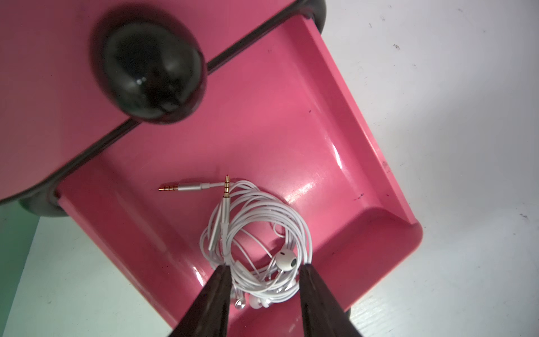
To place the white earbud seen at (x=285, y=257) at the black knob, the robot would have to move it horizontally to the left in the image.
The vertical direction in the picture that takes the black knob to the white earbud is down.
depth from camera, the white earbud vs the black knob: farther
